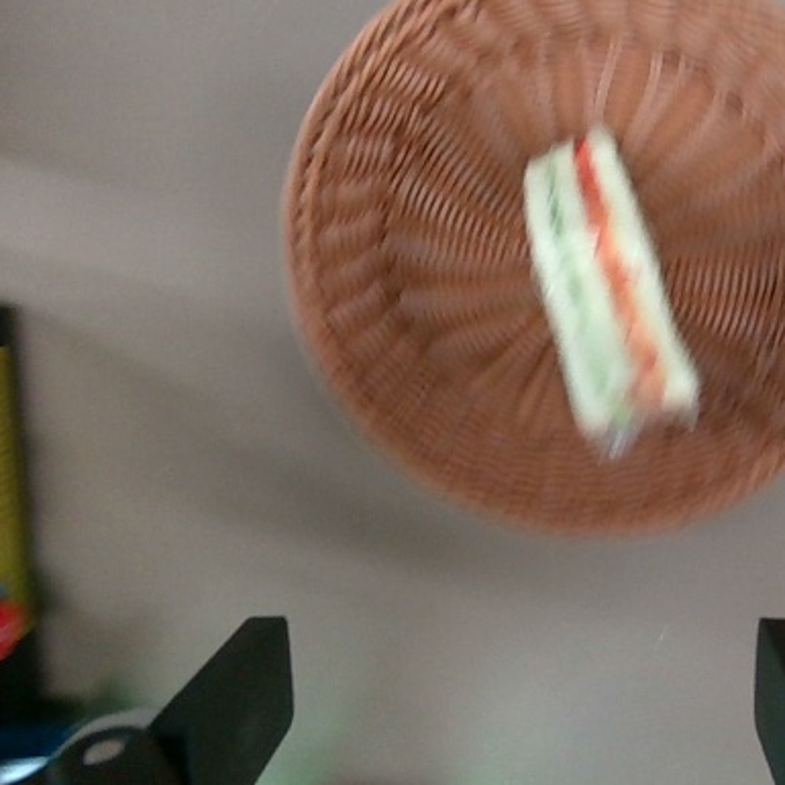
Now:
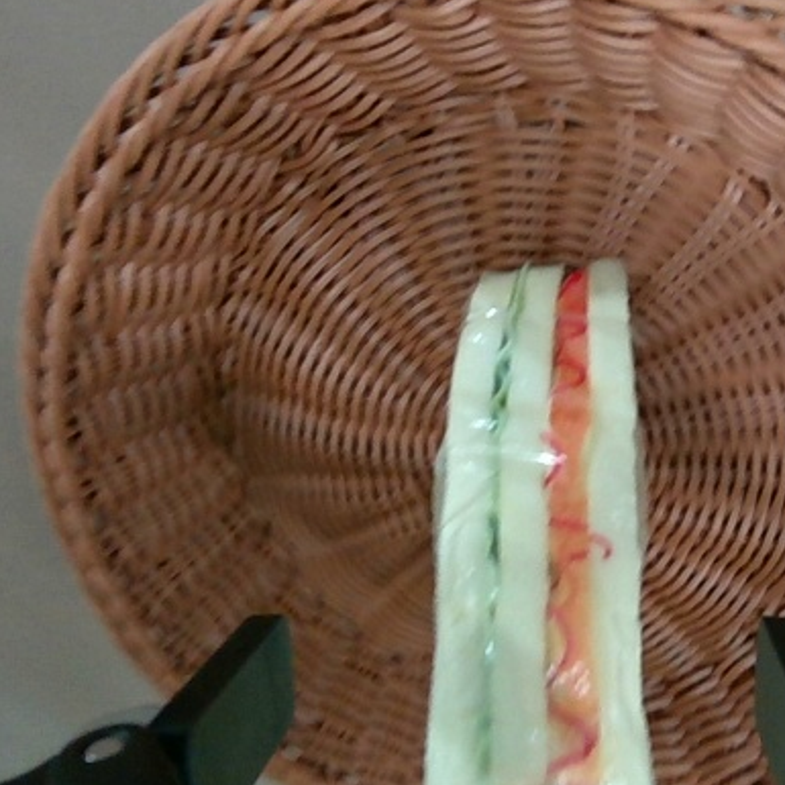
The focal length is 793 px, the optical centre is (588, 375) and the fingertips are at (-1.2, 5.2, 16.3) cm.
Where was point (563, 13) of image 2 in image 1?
out of view
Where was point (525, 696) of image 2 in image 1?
[613, 345]
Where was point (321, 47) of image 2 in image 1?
[401, 62]
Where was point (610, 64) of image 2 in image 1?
[559, 14]
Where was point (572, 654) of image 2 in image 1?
[633, 324]
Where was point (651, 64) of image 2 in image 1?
[581, 5]
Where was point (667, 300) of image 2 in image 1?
[641, 142]
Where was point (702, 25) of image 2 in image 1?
out of view
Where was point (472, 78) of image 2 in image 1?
[485, 50]
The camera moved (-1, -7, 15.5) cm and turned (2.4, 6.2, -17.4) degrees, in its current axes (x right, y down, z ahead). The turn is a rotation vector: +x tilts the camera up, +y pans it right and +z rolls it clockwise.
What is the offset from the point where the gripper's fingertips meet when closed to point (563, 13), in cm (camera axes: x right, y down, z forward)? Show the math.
In image 1: out of view, so can't triangulate
Depth ≈ 19.7 cm
Right of the camera = (x − centre x) × depth ÷ focal length = (563 − 588) × 19.7 ÷ 793 = -0.6 cm
Down from the camera = (y − centre y) × depth ÷ focal length = (13 − 375) × 19.7 ÷ 793 = -9.0 cm
Offset = (right, down, depth) − fingertips = (-0.6, -9.0, 19.7) − (-1.2, 5.2, 16.3) = (0.6, -14.2, 3.4) cm
Is that point where the fingertips would close? no
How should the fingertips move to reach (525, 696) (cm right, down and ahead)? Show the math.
In image 1: (613, 345)
Lens distortion: small
Corrected for the turn = (613, 345) rotated by (-2.4, -6.2, 17.4) degrees = (531, 374)
Disparity in y = 374 − 696 = -322 px
Pixels from centre = 374 − 375 = -1 px
Depth = (focal length × move down − pixels from centre × move ahead) ÷ disparity = (793 × (-7) − (-1) × 15.5) ÷ (-322) = (-5551 − (-15.5)) ÷ (-322) = -5535.5 ÷ (-322) = 17.2 cm
Right of the camera = (x − centre x) × depth ÷ focal length = (525 − 588) × 17.2 ÷ 793 = -1.4 cm
Down from the camera = (y − centre y) × depth ÷ focal length = (696 − 375) × 17.2 ÷ 793 = 7.0 cm
Offset = (right, down, depth) − fingertips = (-1.4, 7.0, 17.2) − (-1.2, 5.2, 16.3) = (-0.2, 1.8, 0.9) cm
Is that point where the fingertips would close? no
